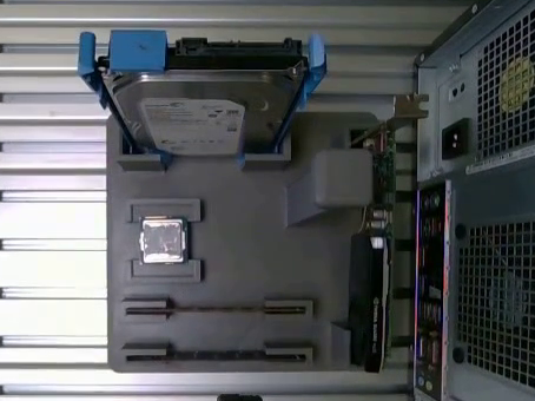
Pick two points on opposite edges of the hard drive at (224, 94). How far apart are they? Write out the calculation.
True size ≈ 11.0 cm
Endpoints: (96, 91), (306, 97)
Size in the image = √((306 − 96)² + (97 − 91)²) = 210 px
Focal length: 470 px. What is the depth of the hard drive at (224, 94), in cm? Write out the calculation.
Depth = focal length × true size ÷ size in the image = 470 × 11.0 ÷ 210 = 24.6 cm
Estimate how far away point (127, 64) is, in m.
0.215
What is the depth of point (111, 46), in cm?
21.5
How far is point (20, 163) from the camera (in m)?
0.373
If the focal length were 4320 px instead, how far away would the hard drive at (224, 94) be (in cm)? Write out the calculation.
Depth = focal length × true size ÷ size in the image = 4320 × 11.0 ÷ 210 = 226.3 cm
